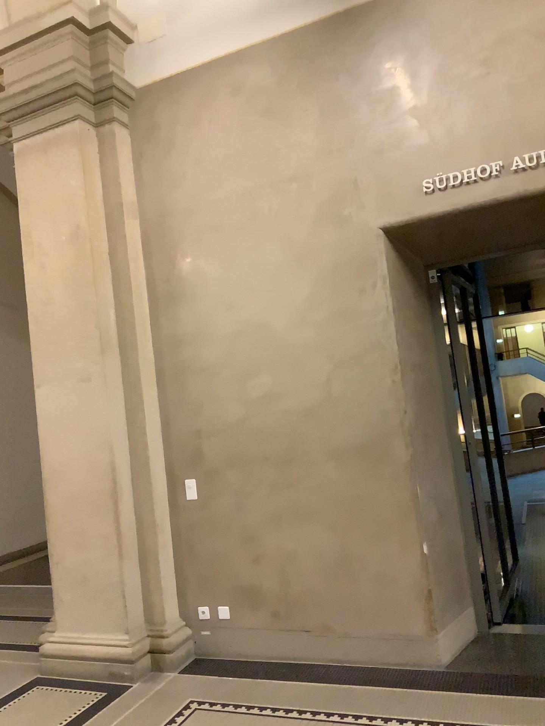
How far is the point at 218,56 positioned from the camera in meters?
4.37

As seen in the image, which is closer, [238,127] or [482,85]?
[482,85]

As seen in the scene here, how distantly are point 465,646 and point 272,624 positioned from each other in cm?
126

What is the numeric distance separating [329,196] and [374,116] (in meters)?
0.57

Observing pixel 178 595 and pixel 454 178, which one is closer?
pixel 454 178

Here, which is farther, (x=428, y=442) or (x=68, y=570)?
(x=68, y=570)

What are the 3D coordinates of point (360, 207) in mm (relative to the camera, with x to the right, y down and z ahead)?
(580, -963, 3920)

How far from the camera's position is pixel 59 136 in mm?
4465

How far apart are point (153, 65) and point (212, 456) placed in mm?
2967

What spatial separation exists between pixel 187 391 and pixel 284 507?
1.08 metres

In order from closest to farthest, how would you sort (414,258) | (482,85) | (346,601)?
(482,85) < (346,601) < (414,258)

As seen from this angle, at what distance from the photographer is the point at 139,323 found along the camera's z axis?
450 centimetres

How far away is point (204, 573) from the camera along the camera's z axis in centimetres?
428

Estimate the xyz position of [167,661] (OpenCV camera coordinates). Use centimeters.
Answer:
(-71, 209, 413)

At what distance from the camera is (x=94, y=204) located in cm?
446

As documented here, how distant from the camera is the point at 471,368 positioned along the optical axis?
4.41 metres

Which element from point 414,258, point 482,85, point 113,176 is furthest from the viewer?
point 113,176

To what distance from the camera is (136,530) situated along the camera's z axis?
13.9 ft

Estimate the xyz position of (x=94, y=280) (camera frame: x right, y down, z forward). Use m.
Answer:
(-1.30, -0.54, 4.41)

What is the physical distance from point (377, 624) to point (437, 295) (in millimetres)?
2256

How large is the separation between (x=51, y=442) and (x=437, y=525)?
9.09ft

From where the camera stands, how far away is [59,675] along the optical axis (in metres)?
4.09

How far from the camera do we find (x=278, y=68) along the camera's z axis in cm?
418
